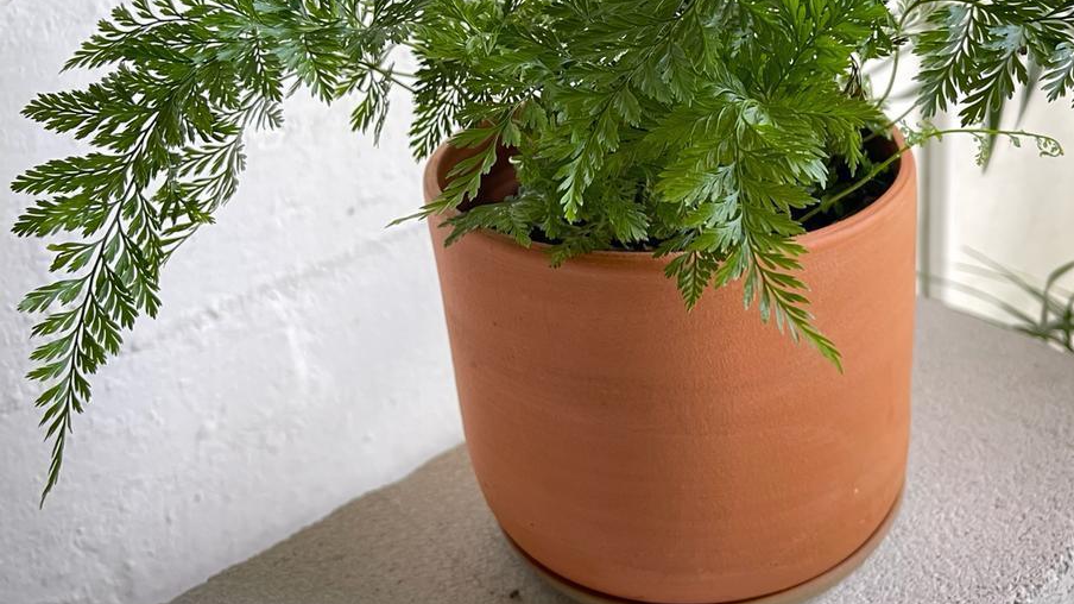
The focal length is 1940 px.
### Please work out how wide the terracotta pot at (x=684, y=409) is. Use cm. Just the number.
16.0

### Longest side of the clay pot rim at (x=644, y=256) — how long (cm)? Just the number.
16.7

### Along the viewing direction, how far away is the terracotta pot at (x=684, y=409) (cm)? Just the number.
67.6

